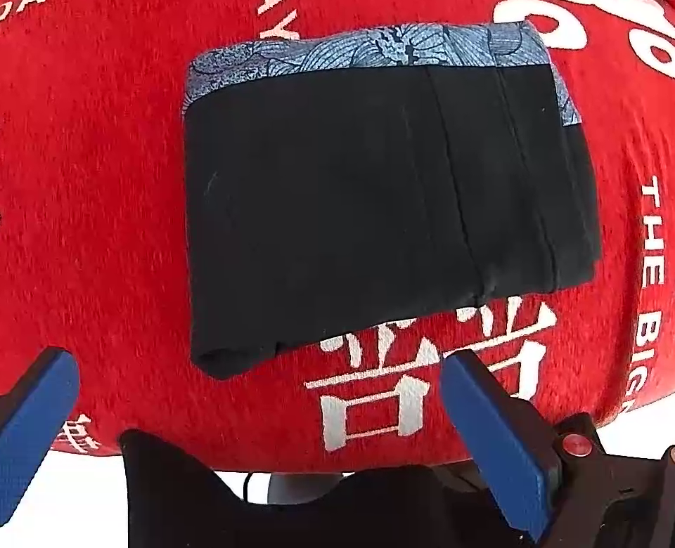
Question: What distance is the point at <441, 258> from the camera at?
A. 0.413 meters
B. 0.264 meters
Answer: B. 0.264 meters

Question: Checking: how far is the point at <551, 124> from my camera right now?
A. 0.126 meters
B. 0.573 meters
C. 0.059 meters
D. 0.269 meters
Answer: D. 0.269 meters

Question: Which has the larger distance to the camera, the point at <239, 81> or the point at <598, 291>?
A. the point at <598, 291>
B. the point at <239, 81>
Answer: A. the point at <598, 291>

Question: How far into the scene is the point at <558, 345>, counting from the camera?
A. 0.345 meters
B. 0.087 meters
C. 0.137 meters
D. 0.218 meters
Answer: A. 0.345 meters

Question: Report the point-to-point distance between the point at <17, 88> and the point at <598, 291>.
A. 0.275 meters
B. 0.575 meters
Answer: B. 0.575 meters

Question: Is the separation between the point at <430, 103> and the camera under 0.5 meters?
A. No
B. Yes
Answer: B. Yes

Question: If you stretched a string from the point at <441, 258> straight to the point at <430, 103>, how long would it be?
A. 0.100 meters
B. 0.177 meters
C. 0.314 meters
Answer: A. 0.100 meters

